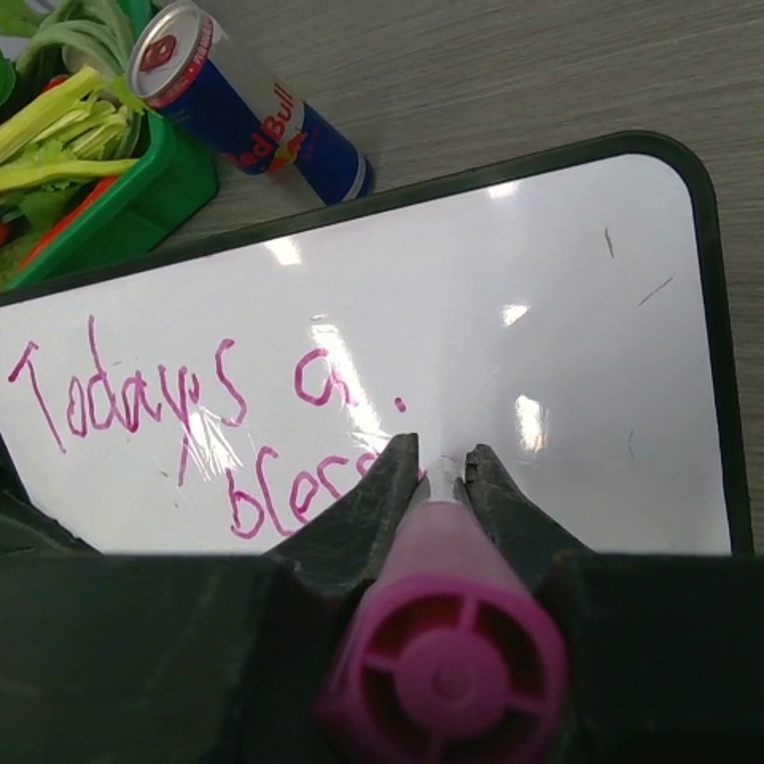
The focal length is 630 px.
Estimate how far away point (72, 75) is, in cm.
46.6
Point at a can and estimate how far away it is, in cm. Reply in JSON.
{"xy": [193, 75], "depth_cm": 27.7}
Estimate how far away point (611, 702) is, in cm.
3.1
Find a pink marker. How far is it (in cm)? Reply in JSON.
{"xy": [448, 672], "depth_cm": 5.0}
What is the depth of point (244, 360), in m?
0.214
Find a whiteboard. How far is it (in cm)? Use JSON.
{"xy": [190, 405], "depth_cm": 22.8}
